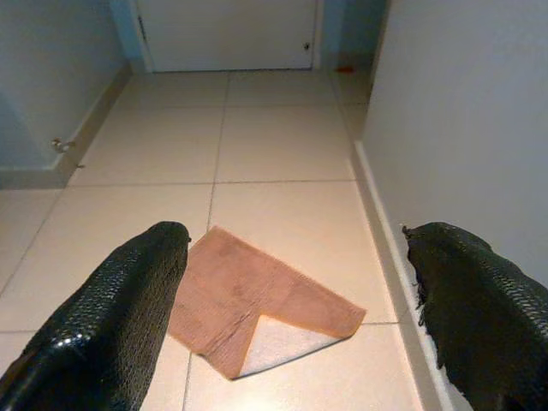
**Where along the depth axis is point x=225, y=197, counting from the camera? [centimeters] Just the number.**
111.0

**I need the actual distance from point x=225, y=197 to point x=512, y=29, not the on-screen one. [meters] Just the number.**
0.826

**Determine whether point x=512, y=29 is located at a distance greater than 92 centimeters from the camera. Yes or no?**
no

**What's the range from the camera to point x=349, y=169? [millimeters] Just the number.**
1181

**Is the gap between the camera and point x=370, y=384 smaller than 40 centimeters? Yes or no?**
no

